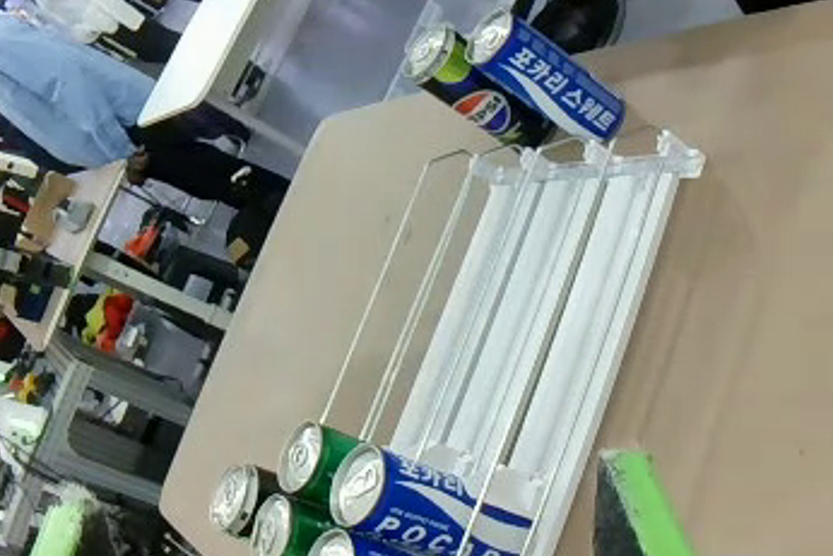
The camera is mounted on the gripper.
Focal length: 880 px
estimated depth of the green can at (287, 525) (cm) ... 55.6
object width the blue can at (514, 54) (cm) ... 4.7
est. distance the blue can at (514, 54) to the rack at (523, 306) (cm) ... 19.4
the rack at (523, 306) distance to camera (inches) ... 26.8
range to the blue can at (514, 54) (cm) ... 64.1
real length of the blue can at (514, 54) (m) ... 0.137
